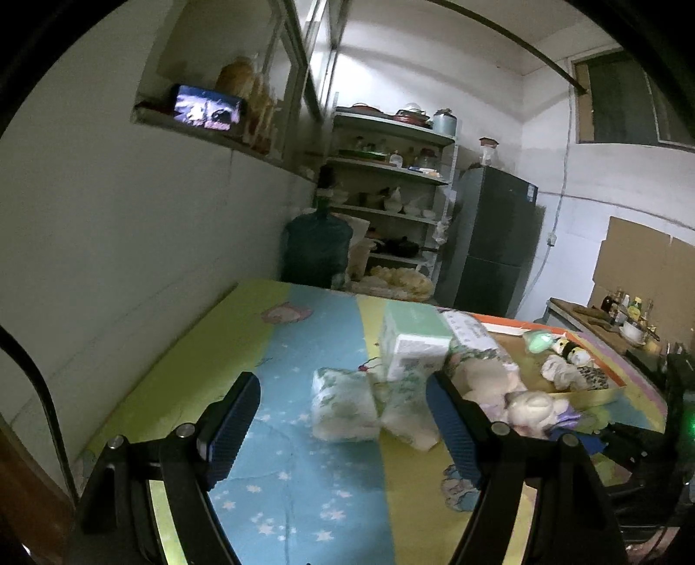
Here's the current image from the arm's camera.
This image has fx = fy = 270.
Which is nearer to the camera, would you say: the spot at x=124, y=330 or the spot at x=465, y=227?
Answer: spot at x=124, y=330
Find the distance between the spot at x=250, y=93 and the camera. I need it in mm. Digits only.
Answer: 337
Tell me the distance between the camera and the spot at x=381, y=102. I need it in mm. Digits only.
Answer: 1861
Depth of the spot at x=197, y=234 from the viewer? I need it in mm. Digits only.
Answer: 331
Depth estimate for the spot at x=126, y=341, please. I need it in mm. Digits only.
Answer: 195
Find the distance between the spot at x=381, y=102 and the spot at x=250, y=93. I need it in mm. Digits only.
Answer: 2139
